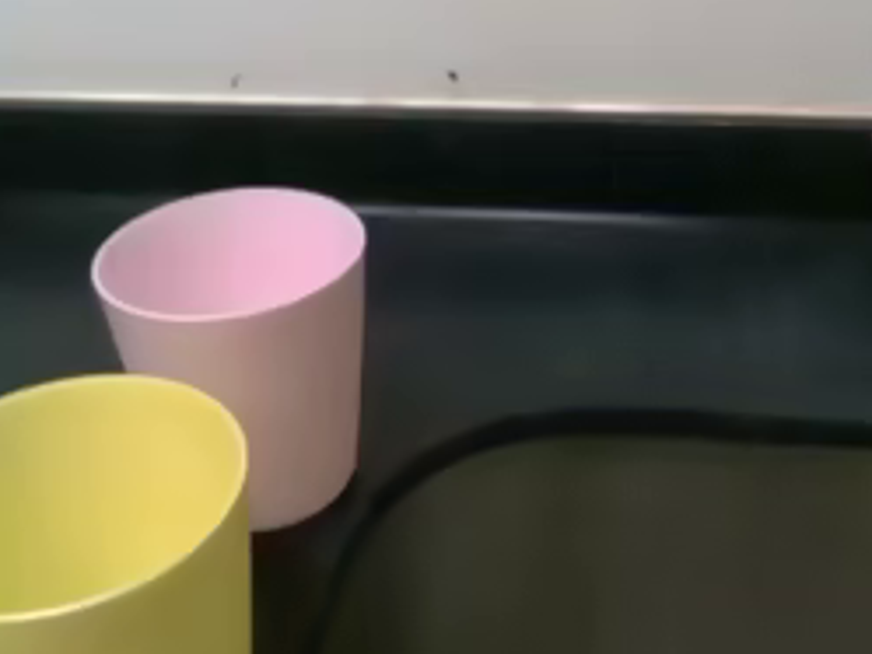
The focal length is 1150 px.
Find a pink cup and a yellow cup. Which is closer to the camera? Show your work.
Pink cup: at (229, 274), depth ~ 35.5 cm
Yellow cup: at (64, 505), depth ~ 27.5 cm
Compare the depths: 27.5 < 35.5
Closer to the camera: yellow cup
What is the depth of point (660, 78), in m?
0.492
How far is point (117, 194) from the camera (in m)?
0.528
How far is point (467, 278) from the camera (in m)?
0.453
